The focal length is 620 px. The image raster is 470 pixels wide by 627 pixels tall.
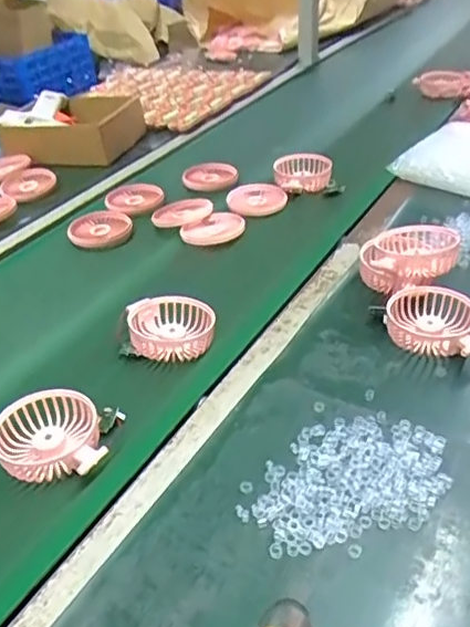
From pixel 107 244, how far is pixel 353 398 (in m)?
0.45

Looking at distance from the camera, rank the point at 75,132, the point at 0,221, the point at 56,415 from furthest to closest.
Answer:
the point at 75,132 > the point at 0,221 > the point at 56,415

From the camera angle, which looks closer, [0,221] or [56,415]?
[56,415]

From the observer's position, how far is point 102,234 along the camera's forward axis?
2.842 ft

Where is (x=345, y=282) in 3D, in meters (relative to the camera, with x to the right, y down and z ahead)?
(0.127, -0.035, 0.711)

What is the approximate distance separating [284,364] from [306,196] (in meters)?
0.39

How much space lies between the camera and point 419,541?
0.43 m

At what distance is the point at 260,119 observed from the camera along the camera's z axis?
1554mm

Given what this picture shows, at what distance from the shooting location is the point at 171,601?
0.41 meters

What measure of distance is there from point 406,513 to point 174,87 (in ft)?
3.68

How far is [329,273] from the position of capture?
0.74m

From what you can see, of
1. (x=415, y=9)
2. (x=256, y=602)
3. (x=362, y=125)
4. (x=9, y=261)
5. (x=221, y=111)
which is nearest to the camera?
(x=256, y=602)

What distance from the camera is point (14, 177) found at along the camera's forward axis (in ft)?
3.26

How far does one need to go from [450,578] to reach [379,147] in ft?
3.78

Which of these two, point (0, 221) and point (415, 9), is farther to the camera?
point (415, 9)

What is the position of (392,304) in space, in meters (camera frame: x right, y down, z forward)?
(0.165, -0.009, 0.646)

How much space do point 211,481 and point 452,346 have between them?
0.889 ft

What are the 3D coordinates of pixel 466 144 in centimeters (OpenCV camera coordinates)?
(34.0, -24.8, 91.6)

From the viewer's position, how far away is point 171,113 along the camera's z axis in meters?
1.22

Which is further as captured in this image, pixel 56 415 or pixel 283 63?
pixel 283 63

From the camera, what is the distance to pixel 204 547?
44.0 cm

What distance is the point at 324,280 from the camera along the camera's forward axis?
28.74 inches

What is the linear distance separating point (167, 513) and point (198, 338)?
0.21 m
